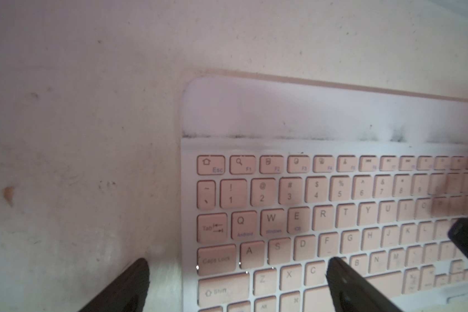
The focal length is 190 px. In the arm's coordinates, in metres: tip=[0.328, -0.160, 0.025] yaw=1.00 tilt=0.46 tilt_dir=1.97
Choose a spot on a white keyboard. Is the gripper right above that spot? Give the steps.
White keyboard: pixel (298, 192)
Where the gripper would land: (231, 254)
Gap right in the picture ~ 0.042 m
Gap up in the picture ~ 0.032 m
Picture right, in the arm's axes = (cos(yaw), sin(yaw)) = (cos(1.00), sin(1.00)) = (0.540, 0.841)
Picture up, in the arm's axes = (-sin(yaw), cos(yaw)) = (-0.841, 0.540)
Move = gap right * picture right + gap up * picture up = 0.042 * (0.540, 0.841) + 0.032 * (-0.841, 0.540) = (-0.004, 0.053) m
Goal = tip + move = (0.328, -0.160) + (-0.004, 0.053) = (0.324, -0.107) m
Length of the move = sqrt((-0.004)**2 + 0.053**2) = 0.053 m
Lined up (within 0.02 m)? 0.053 >= 0.02, so no
